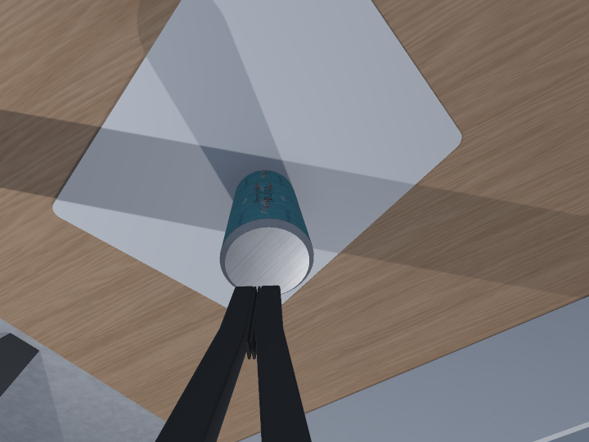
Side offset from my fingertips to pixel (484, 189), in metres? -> Around 0.251 metres right.
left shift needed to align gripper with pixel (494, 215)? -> no
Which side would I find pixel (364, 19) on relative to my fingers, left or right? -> Easy: right.
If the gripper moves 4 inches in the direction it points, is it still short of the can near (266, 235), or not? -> no
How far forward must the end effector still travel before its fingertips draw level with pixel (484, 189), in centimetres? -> Approximately 20.3 centimetres.
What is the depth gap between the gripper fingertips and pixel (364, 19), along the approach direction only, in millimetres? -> 192 millimetres more.
